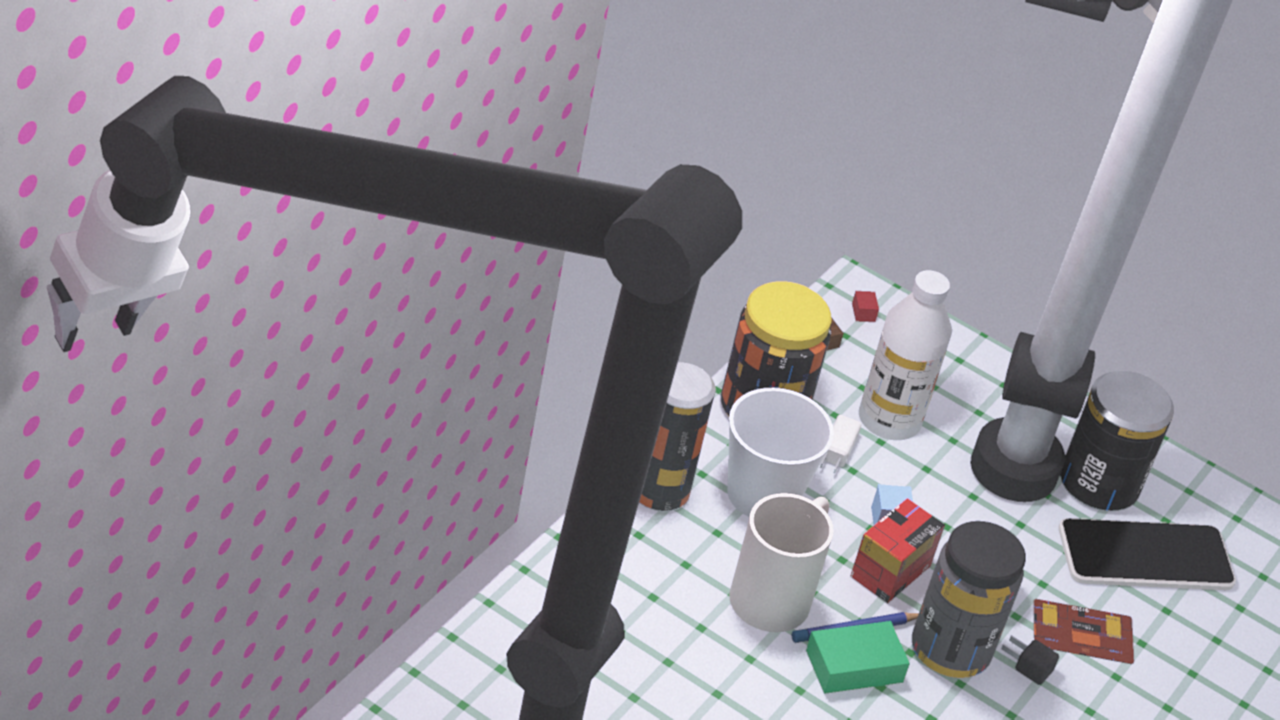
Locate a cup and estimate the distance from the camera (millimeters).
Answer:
(774, 445), 2216 millimeters

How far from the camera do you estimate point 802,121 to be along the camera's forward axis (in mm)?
3644

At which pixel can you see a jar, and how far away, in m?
[969,599], 2.023 m

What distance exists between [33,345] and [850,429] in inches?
28.68

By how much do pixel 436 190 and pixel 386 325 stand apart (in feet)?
2.786

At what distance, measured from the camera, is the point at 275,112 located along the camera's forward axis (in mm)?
2057

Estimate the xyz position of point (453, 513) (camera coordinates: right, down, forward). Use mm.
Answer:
(-206, 170, 2820)

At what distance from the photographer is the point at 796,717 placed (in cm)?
203.8

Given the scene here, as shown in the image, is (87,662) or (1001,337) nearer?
(87,662)

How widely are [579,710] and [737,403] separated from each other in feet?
1.346

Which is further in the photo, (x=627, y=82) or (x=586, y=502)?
(x=627, y=82)

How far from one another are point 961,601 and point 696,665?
0.220 metres

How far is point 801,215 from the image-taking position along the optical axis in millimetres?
3491

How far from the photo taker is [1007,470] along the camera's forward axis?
2.231m

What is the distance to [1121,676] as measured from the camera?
6.968 feet

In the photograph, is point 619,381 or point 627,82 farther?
point 627,82

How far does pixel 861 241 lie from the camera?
11.387 ft

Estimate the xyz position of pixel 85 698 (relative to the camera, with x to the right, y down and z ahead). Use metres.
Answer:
(-0.500, 0.305, 2.297)

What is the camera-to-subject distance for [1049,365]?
215.4 cm
